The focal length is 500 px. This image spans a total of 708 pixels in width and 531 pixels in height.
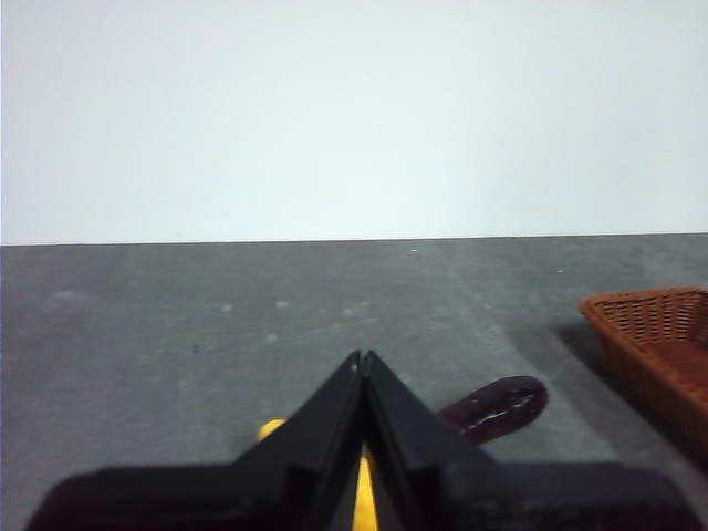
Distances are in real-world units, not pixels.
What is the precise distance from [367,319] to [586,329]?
0.266 metres

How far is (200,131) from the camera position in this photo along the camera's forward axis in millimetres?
688

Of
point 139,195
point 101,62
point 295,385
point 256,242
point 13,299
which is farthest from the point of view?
point 256,242

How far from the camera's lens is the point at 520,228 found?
2.834 feet

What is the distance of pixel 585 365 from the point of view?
1.776 feet

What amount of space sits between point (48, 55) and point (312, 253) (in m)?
0.412

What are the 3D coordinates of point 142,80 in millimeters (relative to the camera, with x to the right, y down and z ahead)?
(-283, -239, 649)

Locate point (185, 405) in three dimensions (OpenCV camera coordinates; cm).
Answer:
(-15.4, 12.2, 44.0)

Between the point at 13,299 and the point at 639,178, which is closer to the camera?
the point at 13,299

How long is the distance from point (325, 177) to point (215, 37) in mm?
234

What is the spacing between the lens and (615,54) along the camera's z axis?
0.769 meters

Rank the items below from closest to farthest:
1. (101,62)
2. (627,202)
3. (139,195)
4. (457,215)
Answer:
(101,62), (139,195), (457,215), (627,202)

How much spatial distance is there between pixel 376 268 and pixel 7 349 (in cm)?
43.7

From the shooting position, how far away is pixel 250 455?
8.3cm

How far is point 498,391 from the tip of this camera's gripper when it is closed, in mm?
334

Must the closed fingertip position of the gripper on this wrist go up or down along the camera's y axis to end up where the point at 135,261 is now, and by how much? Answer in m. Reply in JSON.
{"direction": "up", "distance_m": 0.033}

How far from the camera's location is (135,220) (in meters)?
0.717

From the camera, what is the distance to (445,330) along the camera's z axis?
1.915ft

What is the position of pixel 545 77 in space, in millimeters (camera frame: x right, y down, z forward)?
(277, -284, 762)

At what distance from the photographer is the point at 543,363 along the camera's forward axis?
1.766 feet

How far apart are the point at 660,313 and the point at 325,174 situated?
47.2cm

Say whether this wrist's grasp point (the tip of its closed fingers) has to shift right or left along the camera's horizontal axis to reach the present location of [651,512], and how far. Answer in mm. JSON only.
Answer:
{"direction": "right", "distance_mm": 30}

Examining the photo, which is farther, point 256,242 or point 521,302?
point 256,242

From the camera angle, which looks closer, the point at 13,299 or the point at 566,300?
the point at 13,299

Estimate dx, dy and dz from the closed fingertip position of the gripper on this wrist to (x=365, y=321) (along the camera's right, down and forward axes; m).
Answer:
(0.004, 0.038, 0.453)

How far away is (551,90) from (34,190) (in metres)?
0.750

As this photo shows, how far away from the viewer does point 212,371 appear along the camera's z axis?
1.588ft
